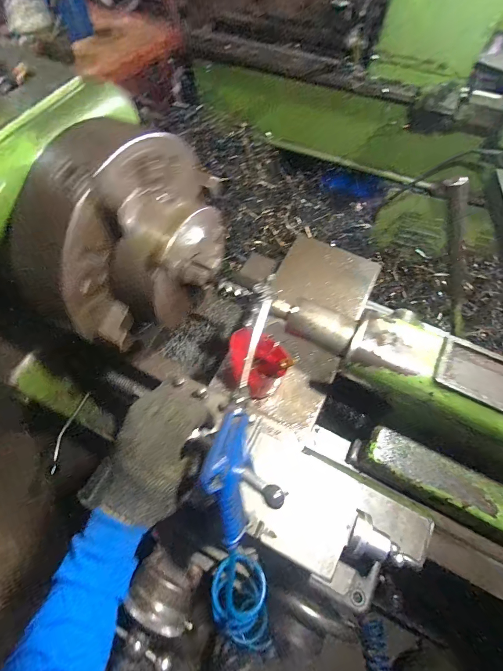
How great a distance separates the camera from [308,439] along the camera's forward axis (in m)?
0.699

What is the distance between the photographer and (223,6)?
4.936 feet

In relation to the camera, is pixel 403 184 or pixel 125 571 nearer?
pixel 125 571

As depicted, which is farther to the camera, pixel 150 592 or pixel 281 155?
pixel 281 155

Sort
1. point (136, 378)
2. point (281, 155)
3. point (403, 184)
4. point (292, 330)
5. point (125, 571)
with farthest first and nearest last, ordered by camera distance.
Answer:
1. point (281, 155)
2. point (403, 184)
3. point (136, 378)
4. point (292, 330)
5. point (125, 571)

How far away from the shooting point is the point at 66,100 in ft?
1.969

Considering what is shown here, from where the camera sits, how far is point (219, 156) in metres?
1.364

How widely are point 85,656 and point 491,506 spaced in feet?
2.079

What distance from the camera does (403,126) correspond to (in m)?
1.201

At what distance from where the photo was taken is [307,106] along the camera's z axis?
134.1 cm

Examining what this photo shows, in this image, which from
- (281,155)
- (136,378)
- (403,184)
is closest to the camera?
(136,378)

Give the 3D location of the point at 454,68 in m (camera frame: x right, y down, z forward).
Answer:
(0.616, -0.811, 1.013)

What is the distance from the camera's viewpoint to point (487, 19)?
2.913ft

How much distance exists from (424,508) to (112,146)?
820mm

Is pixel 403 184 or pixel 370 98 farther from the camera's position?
pixel 403 184

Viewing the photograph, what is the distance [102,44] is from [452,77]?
1.519m

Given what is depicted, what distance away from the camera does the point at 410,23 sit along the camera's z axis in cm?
101.6

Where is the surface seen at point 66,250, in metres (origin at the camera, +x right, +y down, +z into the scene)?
(-0.255, -0.117, 0.460)

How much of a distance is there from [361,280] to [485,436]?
41.2 cm

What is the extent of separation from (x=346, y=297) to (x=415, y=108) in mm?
846

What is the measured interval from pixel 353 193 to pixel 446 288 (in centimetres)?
62.6

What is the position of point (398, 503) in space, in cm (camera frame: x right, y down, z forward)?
(26.9, 30.7, 61.2)

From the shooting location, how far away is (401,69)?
1097mm
